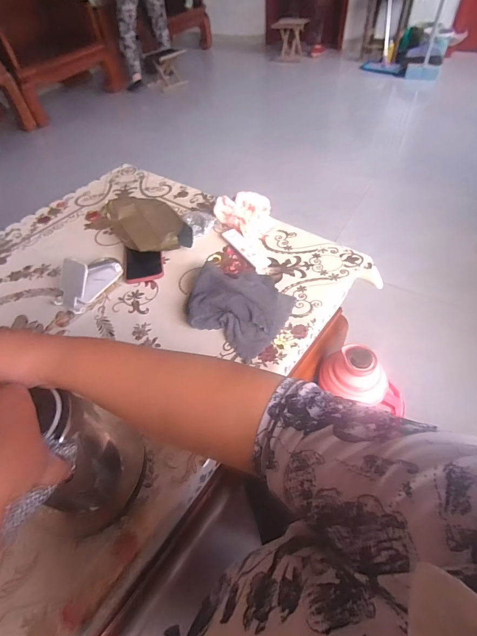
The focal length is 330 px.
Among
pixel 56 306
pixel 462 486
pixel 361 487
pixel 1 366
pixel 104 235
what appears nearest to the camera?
pixel 462 486

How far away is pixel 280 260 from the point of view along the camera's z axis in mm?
706

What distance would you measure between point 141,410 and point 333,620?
20.0cm

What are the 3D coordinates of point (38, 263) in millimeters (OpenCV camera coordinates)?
(-448, -123, 747)

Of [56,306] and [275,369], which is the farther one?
[56,306]

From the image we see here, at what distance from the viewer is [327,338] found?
82.6cm

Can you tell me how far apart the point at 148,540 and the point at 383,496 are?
341mm

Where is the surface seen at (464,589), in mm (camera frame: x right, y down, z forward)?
(91, 109, 135)

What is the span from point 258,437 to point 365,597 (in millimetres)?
126

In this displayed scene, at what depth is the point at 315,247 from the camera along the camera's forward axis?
28.57 inches

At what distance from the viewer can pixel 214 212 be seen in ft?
2.50

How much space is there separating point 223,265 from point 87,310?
0.926ft

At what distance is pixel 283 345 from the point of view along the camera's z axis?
1.868 ft

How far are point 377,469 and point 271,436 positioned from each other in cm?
9.5

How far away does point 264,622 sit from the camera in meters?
0.22

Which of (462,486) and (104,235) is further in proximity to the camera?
(104,235)

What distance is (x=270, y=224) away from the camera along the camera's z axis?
766 millimetres

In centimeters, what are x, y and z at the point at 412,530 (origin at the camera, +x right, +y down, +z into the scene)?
(8.9, 10.9, 17.1)

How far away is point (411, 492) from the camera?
0.596ft

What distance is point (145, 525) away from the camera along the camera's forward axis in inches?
16.39

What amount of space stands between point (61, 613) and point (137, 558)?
0.09m

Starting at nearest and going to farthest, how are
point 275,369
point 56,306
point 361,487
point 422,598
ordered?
1. point 422,598
2. point 361,487
3. point 275,369
4. point 56,306

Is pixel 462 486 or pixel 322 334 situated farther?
pixel 322 334
